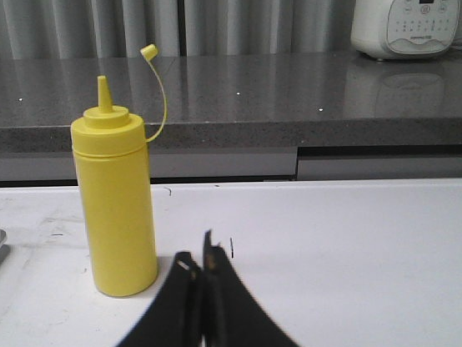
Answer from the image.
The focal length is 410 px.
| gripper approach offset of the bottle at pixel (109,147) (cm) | 21.3 |
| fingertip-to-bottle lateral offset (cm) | 7.1 left |
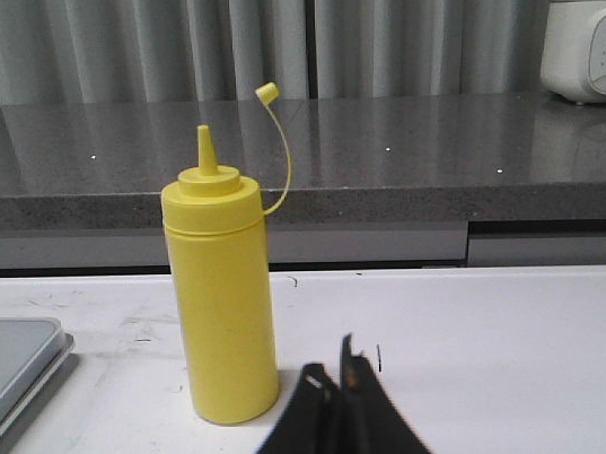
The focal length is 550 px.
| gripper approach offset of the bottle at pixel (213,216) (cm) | 21.3 |
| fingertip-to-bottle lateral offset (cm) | 7.1 left |
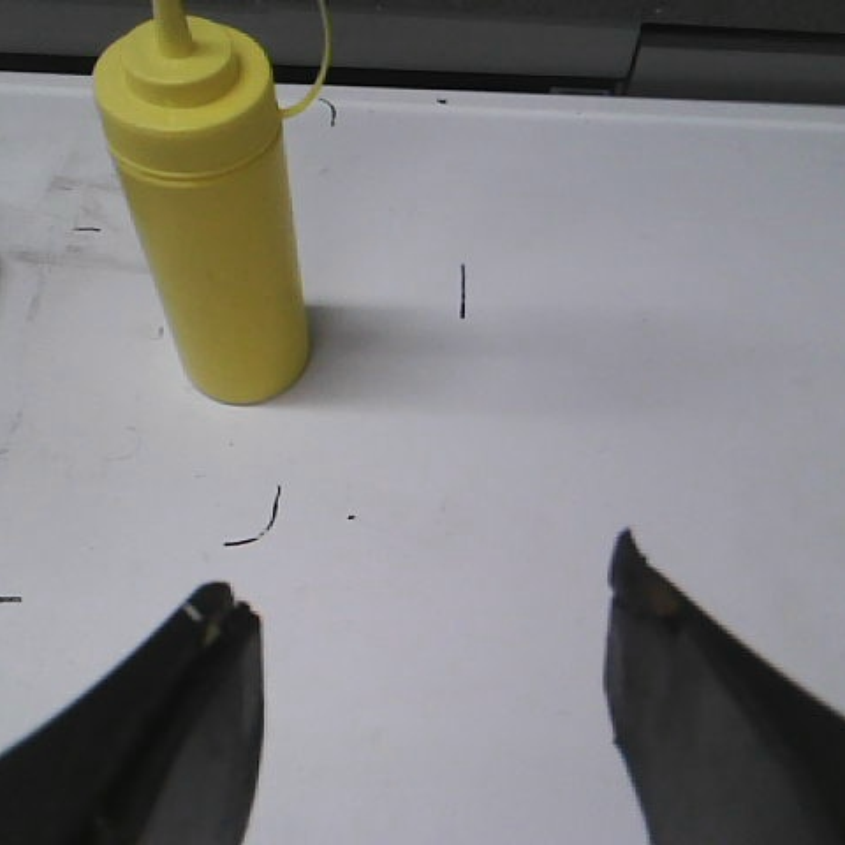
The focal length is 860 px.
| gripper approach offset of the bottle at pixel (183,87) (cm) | 20.0 |
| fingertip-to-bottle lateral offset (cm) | 7.8 left |
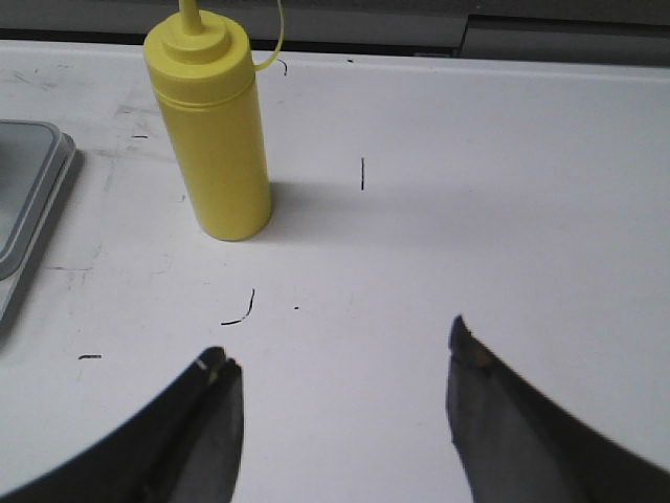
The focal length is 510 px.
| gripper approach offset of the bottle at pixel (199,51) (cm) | 20.2 |
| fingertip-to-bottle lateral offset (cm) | 7.7 left |
